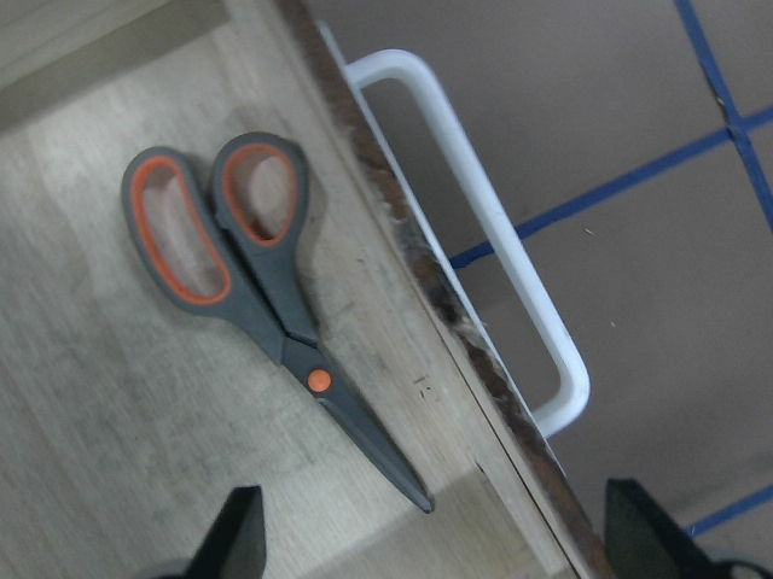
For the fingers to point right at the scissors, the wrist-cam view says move up.
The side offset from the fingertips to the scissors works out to 8 cm left.
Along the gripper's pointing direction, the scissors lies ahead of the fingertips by 8 cm.
